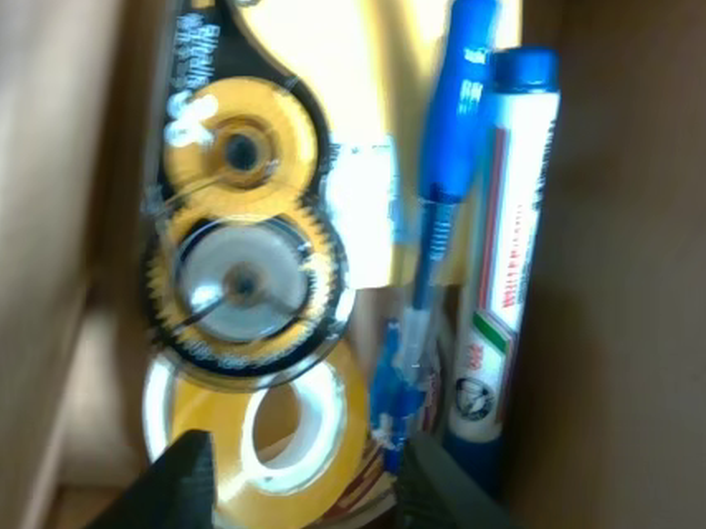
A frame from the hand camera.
What is the direct line distance between the blue-capped glue stick seen at (508, 268) and the yellow correction-tape dispenser seen at (240, 219)?
Best guess: 6.2 cm.
Which one is more in the foreground, the blue pen seen at (440, 219) or point (176, 253)?
Point (176, 253) is in front.
Measure the straight-line distance from point (488, 270) to the blue pen seen at (440, 219).
approx 1.7 cm
Tell me how far it is between point (260, 109) and point (318, 253).
That's roughly 3.1 cm.
From where the camera is, is the yellow correction-tape dispenser seen at (240, 219) the more distant one compared to the blue-capped glue stick seen at (508, 268)?
No
does point (318, 253) sit closer to the lens than point (427, 311) does
Yes
From the camera's point of view, is point (414, 438) more than 6 cm away?
Yes
